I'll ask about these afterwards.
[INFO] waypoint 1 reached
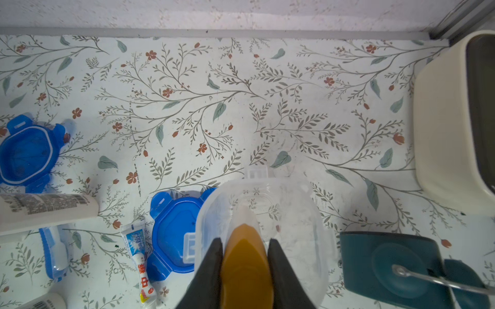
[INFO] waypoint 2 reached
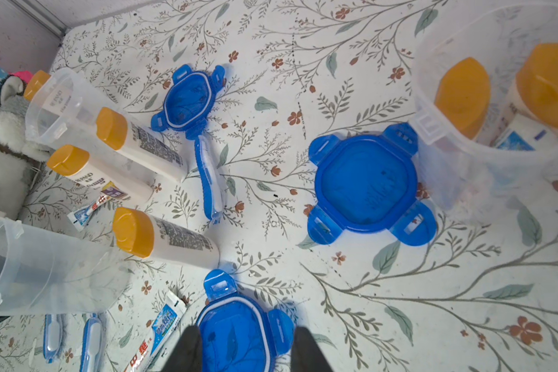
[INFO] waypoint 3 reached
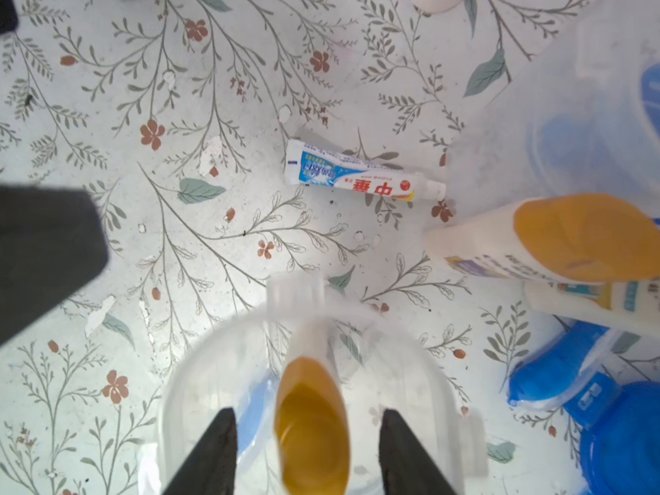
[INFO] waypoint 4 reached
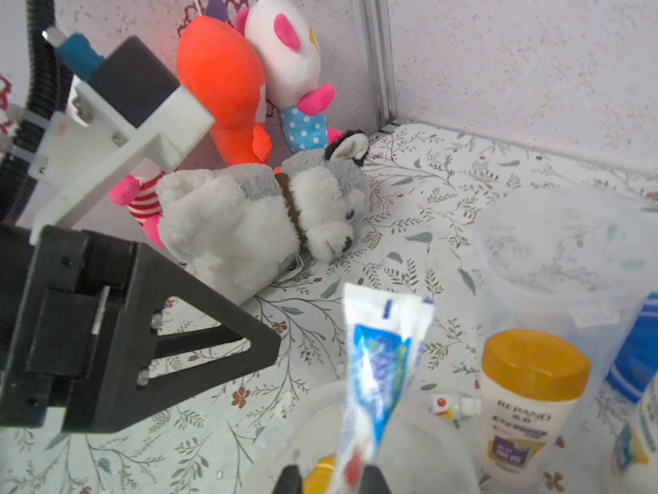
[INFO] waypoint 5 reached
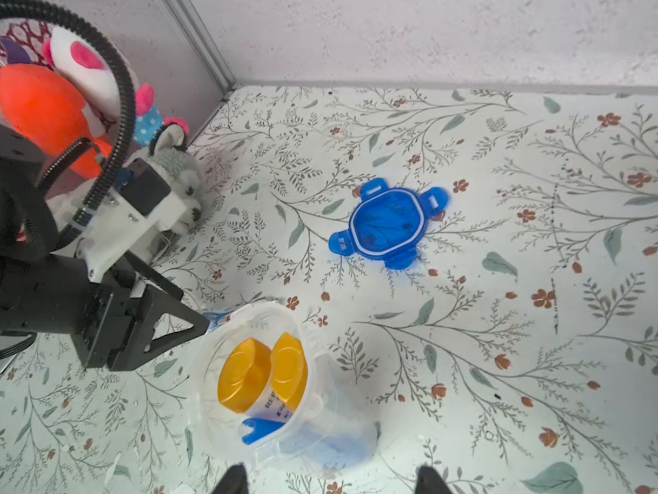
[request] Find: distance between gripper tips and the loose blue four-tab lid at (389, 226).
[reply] 0.324 m.
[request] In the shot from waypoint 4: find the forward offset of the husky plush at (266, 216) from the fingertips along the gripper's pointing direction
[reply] 0.298 m.
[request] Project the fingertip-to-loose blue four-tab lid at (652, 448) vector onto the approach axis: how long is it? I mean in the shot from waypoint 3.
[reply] 0.072 m.
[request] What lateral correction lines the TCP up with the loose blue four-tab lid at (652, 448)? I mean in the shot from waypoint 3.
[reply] Right by 0.221 m.
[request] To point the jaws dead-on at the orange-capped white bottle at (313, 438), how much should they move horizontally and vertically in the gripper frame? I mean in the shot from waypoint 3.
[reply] Right by 0.001 m, then down by 0.002 m.
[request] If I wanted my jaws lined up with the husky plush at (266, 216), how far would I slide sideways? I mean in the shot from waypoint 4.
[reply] Left by 0.069 m.
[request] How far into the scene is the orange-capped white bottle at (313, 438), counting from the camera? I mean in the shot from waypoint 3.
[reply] 0.095 m.
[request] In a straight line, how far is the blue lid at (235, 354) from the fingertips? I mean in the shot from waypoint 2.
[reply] 0.216 m.
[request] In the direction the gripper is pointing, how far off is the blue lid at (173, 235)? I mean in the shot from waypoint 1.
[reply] 0.096 m.
